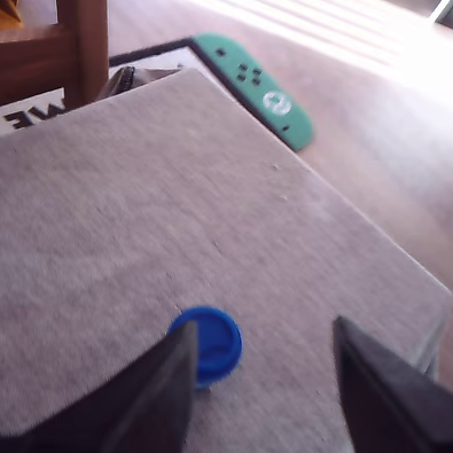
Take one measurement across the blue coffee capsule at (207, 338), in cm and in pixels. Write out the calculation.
Actual span ≈ 3.8 cm
Edge pixels: (192, 308), (226, 376)
Span in pixels = √((226 - 192)² + (376 - 308)²) = 76 px
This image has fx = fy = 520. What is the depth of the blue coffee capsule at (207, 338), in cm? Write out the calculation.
Distance from the camera = focal length × actual span / span in pixels = 520 × 3.8 / 76 = 26.0 cm
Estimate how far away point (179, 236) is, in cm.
33.6
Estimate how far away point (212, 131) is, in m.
0.406
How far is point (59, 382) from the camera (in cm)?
26.0
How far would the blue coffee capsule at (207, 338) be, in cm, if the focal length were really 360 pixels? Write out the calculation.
Distance from the camera = focal length × actual span / span in pixels = 360 × 3.8 / 76 = 18.0 cm
